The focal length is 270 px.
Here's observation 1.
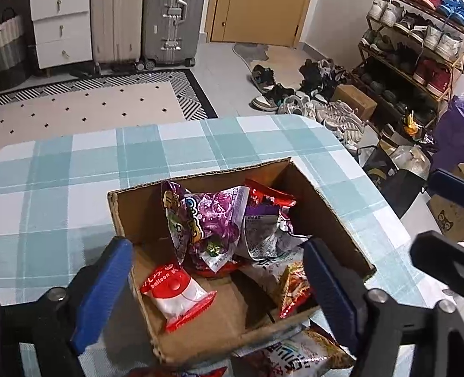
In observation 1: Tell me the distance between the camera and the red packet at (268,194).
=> 28.1 cm
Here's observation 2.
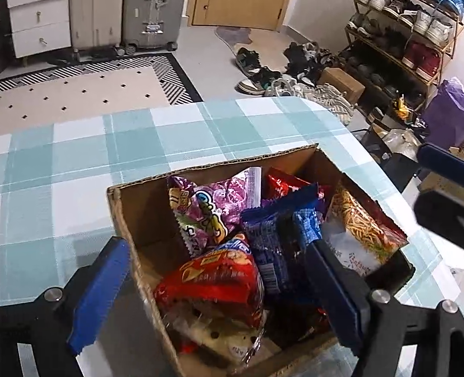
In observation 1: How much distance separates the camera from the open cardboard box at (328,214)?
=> 25.3 cm
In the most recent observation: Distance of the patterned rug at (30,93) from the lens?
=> 95.9 cm
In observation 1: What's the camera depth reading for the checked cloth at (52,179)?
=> 32.5 cm
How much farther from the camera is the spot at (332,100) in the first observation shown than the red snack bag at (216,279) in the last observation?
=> 133.1 cm
